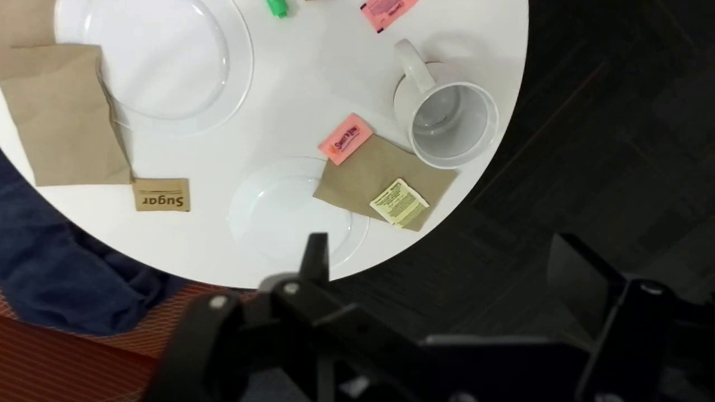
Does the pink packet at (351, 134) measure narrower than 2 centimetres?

no

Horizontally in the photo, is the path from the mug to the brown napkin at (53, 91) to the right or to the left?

left

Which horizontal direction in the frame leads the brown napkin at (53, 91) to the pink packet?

right

